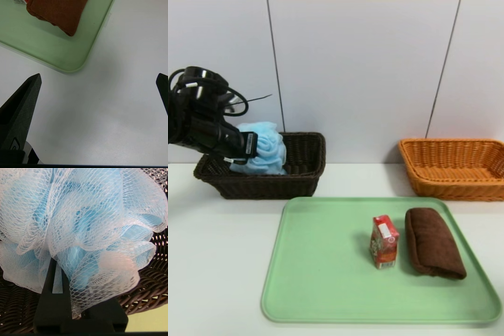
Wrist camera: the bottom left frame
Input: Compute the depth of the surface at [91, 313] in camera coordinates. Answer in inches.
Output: Maybe 3.9 in.
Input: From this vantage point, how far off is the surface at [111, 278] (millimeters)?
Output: It's about 109 mm away.
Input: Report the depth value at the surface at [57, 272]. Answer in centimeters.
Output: I'd estimate 12.5 cm.
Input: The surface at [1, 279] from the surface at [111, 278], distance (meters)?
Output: I get 0.166 m.
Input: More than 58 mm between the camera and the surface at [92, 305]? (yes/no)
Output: yes
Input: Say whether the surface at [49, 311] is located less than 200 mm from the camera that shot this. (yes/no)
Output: yes
